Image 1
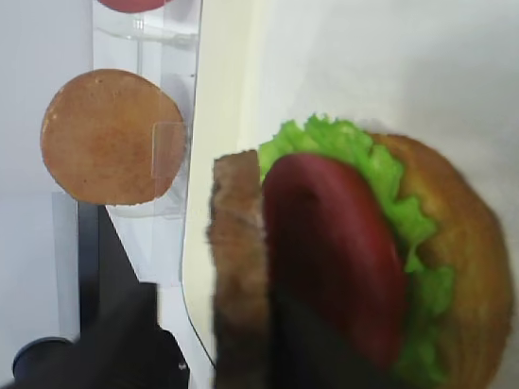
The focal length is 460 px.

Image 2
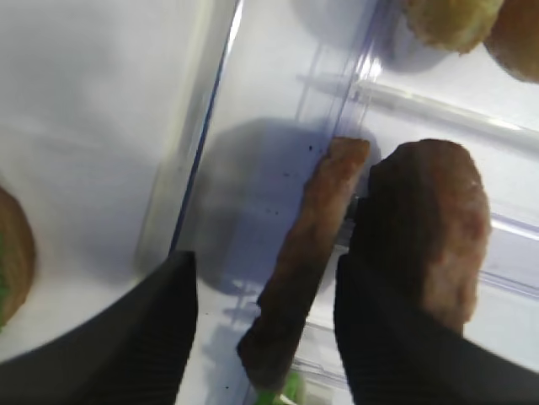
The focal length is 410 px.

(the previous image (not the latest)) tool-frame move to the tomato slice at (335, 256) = 3.4 cm right; 0.7 cm up; 1.6 cm forward.
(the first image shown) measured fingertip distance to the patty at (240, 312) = 2.0 cm.
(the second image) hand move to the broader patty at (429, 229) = 4.4 cm right; 1.6 cm up; 0.3 cm back.
